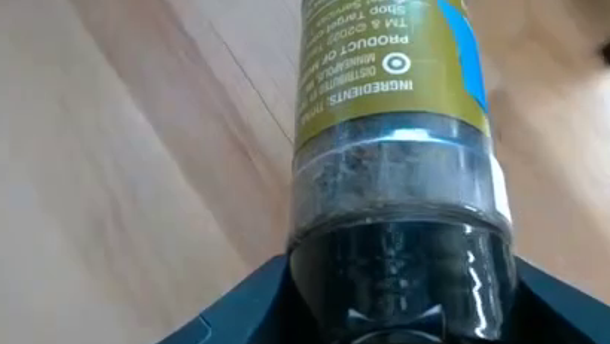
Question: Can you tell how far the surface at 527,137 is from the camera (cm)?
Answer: 19.8 cm

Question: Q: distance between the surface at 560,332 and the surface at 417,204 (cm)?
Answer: 3.0 cm

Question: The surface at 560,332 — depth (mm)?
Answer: 70 mm

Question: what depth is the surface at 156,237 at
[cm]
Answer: 16.6 cm

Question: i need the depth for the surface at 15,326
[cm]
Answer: 15.4 cm

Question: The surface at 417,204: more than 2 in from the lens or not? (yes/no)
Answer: Yes

